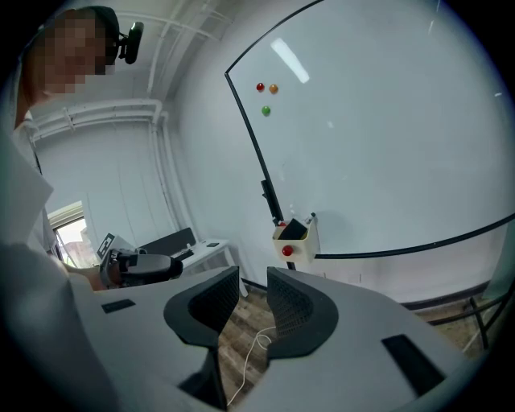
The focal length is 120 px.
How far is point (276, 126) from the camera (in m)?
0.354
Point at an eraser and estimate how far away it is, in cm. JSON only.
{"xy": [295, 228], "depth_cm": 32.6}
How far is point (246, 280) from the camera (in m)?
1.456
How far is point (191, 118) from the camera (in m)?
1.324
